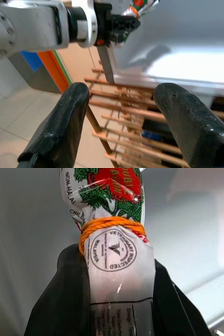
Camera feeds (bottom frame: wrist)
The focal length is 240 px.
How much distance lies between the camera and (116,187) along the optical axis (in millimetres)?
82

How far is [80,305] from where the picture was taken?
0.06 meters

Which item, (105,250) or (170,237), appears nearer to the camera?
(105,250)

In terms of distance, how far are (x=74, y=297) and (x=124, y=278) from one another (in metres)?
0.01

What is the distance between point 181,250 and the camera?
0.27m

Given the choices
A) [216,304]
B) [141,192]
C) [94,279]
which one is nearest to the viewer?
[94,279]

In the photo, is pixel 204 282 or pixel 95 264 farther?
pixel 204 282

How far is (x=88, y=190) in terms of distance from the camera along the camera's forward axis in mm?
81

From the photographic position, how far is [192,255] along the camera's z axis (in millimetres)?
264

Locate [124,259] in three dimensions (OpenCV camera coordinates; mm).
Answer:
(3, 2, 67)

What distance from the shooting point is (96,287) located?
0.220ft

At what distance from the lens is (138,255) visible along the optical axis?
6.9 centimetres

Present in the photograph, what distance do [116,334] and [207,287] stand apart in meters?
0.20

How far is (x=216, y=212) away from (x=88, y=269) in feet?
0.94

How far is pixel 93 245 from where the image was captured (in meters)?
0.07

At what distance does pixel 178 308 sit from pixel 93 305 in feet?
0.07

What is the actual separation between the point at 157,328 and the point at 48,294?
0.099ft

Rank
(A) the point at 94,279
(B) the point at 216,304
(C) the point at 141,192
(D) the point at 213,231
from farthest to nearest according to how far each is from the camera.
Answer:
(D) the point at 213,231 > (B) the point at 216,304 > (C) the point at 141,192 > (A) the point at 94,279

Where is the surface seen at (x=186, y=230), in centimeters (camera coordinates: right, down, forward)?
(8.8, -2.6, 28.5)

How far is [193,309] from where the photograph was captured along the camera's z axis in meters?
0.07

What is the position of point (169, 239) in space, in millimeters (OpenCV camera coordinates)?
(65, -14, 274)

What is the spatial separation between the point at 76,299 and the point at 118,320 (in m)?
0.01

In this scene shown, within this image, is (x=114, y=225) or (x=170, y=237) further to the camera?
(x=170, y=237)
